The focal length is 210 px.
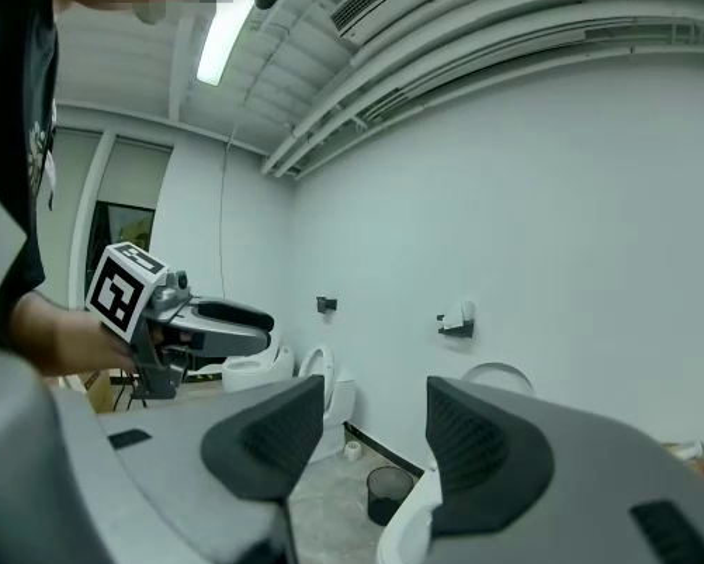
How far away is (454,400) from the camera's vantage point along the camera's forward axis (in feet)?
0.261

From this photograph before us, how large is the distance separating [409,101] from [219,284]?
2606 millimetres

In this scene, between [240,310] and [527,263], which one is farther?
[527,263]

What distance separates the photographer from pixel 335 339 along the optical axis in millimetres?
1842

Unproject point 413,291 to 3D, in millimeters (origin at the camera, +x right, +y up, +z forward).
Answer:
(380, -63, 1270)

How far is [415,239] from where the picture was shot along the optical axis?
1281mm

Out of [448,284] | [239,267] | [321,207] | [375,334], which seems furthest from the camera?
[239,267]

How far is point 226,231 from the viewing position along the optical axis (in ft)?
7.491

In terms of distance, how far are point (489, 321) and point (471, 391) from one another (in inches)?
41.38

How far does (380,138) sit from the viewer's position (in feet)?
5.146

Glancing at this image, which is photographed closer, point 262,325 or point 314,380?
point 314,380

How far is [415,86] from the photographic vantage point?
112.6cm

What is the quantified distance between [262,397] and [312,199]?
250.7cm

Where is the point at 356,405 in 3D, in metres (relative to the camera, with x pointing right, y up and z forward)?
(0.023, -1.003, 1.594)

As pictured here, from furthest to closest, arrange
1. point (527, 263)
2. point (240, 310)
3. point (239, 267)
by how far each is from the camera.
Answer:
1. point (239, 267)
2. point (527, 263)
3. point (240, 310)

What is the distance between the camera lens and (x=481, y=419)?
6.3 centimetres

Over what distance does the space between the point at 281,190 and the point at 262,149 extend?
1.955ft

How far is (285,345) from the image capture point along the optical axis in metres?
2.050

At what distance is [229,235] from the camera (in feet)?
7.572

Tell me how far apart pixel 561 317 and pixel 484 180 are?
78.8 cm

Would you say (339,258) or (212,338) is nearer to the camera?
(212,338)

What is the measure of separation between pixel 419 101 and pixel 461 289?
1402mm

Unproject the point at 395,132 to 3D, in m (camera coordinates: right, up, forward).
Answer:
(0.331, 1.188, 1.445)
